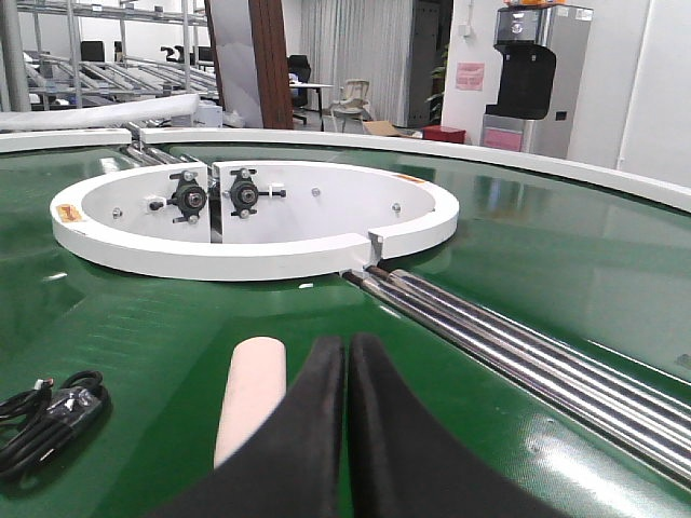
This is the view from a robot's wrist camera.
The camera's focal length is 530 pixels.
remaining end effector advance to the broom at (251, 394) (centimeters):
17.7
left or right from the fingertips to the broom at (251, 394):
left
